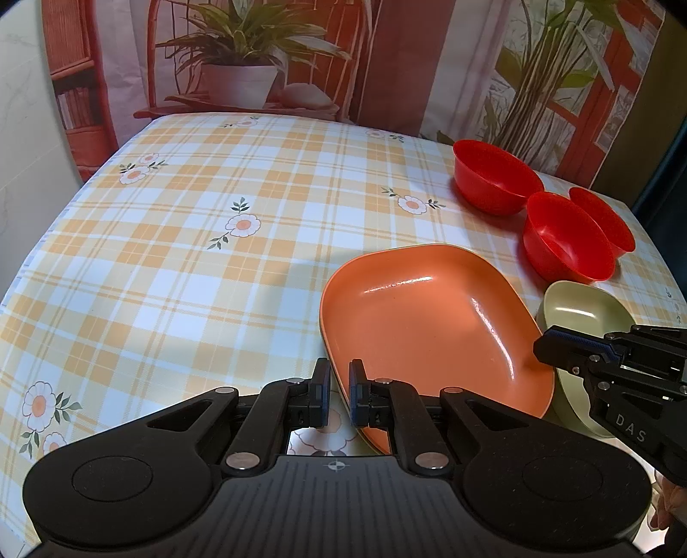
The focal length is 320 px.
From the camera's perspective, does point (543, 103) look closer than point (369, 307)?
No

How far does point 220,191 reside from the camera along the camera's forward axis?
0.284m

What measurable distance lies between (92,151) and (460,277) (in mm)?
794

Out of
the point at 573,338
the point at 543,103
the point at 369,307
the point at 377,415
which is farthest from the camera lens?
the point at 543,103

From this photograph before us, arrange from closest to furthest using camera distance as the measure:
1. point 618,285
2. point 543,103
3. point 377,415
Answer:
point 377,415 → point 618,285 → point 543,103

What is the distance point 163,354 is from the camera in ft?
0.600

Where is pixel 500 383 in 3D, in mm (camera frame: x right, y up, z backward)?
(106, -62, -192)

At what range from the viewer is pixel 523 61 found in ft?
1.140

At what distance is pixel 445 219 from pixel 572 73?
1.307 feet

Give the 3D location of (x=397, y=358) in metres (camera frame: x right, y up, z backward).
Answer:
(0.036, -0.042, -0.199)

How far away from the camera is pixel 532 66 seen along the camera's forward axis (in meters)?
0.347

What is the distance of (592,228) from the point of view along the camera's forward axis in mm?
257

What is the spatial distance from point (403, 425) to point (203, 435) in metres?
0.049

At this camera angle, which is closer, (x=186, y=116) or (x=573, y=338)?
(x=573, y=338)

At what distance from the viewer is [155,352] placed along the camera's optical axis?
0.183 m

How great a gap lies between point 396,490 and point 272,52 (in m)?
0.547

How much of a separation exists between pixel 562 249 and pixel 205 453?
358 millimetres

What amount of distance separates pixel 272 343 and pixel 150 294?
0.101 meters

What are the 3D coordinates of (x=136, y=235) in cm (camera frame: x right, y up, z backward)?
(-17.8, 4.9, -24.0)

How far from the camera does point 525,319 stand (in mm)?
200

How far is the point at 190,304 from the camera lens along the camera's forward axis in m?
0.207

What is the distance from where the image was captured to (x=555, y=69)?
336 millimetres

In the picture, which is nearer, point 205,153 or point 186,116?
point 205,153
